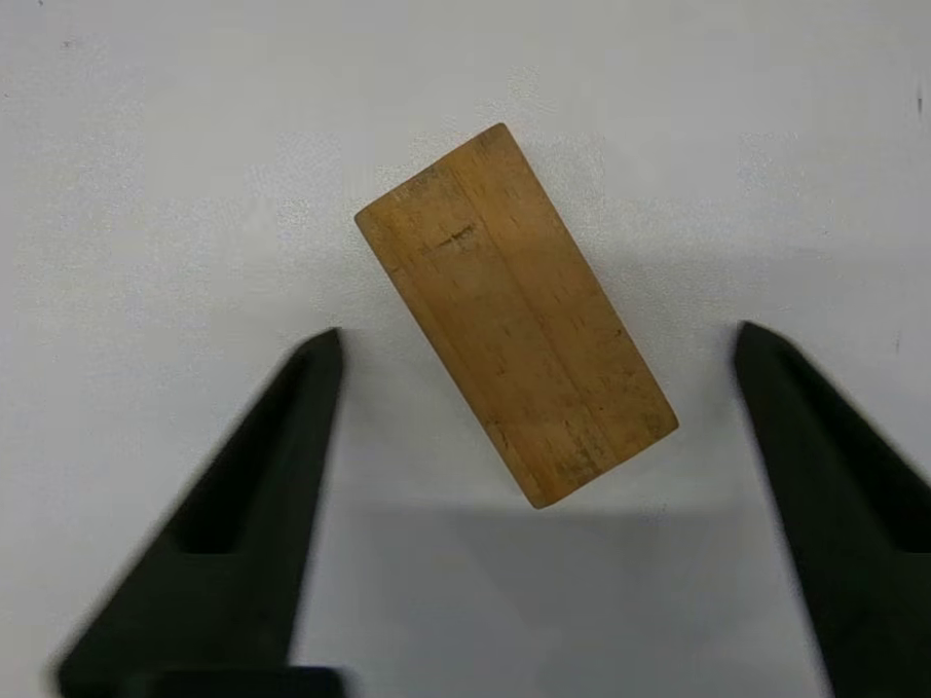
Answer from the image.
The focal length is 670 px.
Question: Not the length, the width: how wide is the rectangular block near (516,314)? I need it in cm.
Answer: 3.4 cm.

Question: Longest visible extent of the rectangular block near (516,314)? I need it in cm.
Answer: 6.8 cm.

